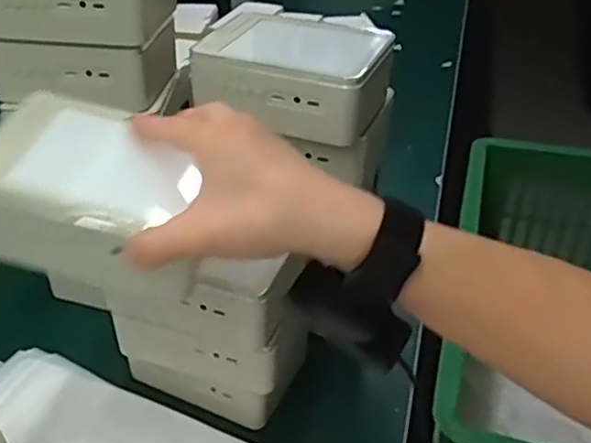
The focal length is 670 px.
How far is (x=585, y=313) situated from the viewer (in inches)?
13.00

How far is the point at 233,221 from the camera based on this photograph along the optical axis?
0.338 meters

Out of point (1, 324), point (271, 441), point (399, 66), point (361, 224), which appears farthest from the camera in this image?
point (399, 66)

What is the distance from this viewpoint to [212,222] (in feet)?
1.117

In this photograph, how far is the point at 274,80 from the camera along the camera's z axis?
19.53 inches

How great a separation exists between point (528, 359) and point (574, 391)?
0.025 meters

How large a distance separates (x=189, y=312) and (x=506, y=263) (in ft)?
0.781

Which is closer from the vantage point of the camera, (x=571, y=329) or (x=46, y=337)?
(x=571, y=329)

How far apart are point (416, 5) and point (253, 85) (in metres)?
1.059

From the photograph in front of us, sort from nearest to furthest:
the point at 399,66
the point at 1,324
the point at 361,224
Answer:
the point at 361,224 → the point at 1,324 → the point at 399,66

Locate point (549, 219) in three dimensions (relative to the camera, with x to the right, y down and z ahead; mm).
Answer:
(320, -3, 876)

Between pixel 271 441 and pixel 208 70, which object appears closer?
pixel 208 70

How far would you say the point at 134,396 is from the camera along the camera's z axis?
0.559 meters

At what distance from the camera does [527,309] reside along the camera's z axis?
1.109 feet

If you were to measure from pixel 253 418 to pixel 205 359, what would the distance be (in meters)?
0.077

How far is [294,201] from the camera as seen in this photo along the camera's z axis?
0.334m

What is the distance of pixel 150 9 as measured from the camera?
0.516m

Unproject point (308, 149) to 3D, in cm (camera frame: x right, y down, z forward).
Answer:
(0.9, -5.7, 53.4)

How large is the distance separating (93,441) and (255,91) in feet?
1.001

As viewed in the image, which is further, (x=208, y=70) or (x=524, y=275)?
(x=208, y=70)

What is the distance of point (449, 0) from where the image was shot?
1.485m

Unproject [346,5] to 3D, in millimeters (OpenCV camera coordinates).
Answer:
(115, -498, 1553)

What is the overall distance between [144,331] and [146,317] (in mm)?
22
